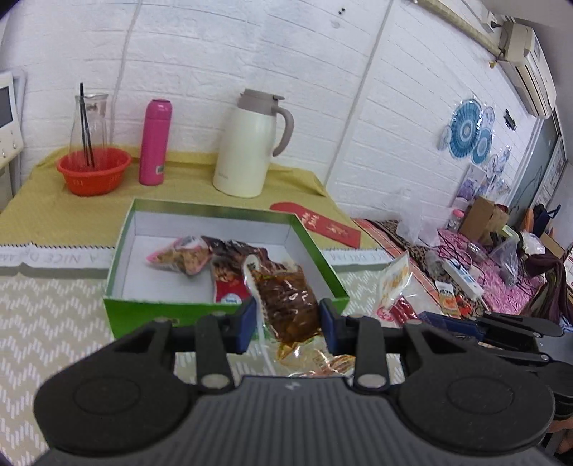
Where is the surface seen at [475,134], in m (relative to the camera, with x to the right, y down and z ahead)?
(0.910, -0.523, 1.048)

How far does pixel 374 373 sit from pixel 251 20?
71.9 centimetres

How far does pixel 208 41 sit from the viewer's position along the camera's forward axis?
0.48 m

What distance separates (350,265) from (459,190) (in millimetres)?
1111

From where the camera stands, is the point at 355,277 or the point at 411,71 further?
the point at 411,71

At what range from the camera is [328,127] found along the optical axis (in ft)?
2.47

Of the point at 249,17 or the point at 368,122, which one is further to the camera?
the point at 368,122

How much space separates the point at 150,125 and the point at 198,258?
358 mm

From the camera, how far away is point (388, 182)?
98.3 centimetres

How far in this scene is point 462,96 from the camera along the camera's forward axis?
88.1 cm

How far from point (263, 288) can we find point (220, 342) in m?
0.07

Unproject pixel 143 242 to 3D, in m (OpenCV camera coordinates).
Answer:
(-0.240, 0.007, 0.373)

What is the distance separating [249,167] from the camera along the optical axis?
601 millimetres

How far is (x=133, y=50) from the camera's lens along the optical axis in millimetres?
414

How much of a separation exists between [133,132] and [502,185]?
6.857 ft

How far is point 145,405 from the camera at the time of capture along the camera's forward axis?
45 mm

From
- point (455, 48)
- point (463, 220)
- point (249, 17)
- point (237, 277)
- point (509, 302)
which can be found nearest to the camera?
point (237, 277)

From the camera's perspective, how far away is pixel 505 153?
127.4cm

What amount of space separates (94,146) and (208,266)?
0.37 m

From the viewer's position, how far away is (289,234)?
47.6cm

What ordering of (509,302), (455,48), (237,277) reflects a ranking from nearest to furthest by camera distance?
1. (237,277)
2. (455,48)
3. (509,302)

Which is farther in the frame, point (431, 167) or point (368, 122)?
point (431, 167)

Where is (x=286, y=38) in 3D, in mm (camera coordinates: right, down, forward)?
(-23, -514, 547)
